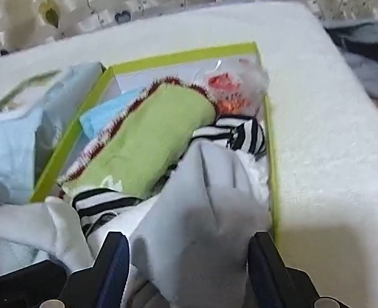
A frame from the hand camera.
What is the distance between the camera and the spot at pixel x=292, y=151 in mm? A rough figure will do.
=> roughly 234 mm
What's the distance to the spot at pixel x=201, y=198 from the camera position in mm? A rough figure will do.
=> roughly 119 mm
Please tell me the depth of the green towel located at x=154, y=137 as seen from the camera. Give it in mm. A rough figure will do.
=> roughly 200 mm
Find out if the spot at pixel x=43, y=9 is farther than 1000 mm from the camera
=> no
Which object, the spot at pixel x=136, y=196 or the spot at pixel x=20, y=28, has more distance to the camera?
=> the spot at pixel x=20, y=28
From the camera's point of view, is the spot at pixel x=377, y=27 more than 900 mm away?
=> no
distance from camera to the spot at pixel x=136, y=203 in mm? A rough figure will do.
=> roughly 181 mm
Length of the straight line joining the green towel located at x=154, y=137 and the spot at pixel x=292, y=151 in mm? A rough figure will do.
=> roughly 99 mm
